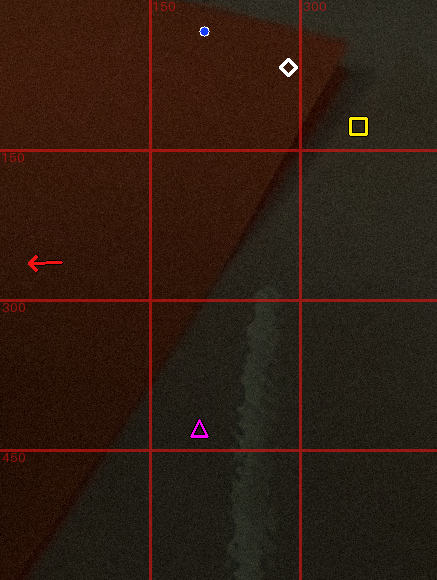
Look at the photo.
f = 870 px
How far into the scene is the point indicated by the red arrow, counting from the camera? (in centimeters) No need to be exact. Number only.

11

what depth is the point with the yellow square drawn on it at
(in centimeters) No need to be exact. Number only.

11

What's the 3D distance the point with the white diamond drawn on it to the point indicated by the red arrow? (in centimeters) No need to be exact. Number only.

4

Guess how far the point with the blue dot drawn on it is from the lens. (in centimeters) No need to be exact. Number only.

13

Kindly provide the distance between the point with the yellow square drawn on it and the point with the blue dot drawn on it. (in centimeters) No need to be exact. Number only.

3

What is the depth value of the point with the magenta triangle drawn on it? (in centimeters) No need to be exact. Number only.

9

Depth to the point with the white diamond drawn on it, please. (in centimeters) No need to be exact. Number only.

12

